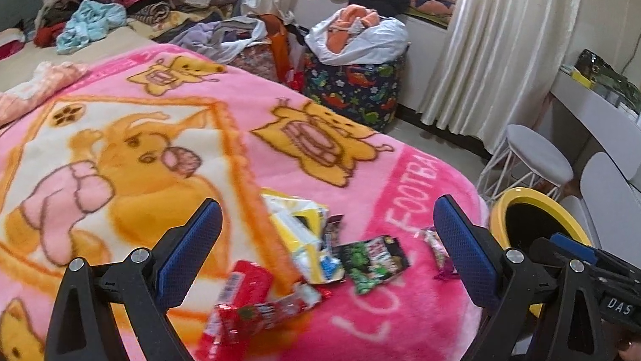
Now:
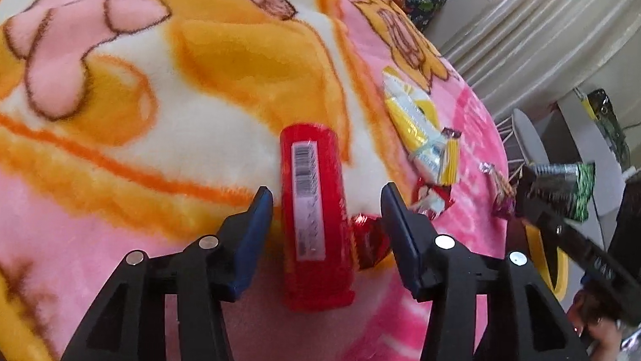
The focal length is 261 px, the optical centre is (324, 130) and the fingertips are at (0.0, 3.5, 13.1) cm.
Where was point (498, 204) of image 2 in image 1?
[441, 268]
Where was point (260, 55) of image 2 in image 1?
[163, 216]
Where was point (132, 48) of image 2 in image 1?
[93, 223]
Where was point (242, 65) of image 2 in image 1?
[152, 226]
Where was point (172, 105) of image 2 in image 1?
[118, 255]
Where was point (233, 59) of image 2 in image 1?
[146, 224]
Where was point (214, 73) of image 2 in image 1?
[138, 233]
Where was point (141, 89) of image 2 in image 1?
[101, 248]
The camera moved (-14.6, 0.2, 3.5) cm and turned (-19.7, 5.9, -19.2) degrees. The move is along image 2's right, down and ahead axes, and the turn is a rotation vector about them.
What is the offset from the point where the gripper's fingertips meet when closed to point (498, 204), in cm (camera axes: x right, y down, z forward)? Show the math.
Same point in image 1: (441, 268)
Lens distortion: too large to triangulate
Depth: about 24.3 cm
Right of the camera: about 20.2 cm
Down from the camera: about 8.6 cm
From the fingertips = (right, down, depth) - fingertips = (20.2, 8.6, 24.3) - (0.0, 3.5, 13.1) = (20.2, 5.1, 11.2) cm
Between the fingers? no
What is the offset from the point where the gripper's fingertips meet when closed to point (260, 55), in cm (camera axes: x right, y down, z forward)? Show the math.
Same point in image 1: (163, 216)
Lens distortion: too large to triangulate
Depth: about 16.8 cm
Right of the camera: about -4.3 cm
Down from the camera: about -5.1 cm
From the fingertips = (right, down, depth) - fingertips = (-4.3, -5.1, 16.8) - (0.0, 3.5, 13.1) = (-4.3, -8.6, 3.7) cm
Between the fingers? no
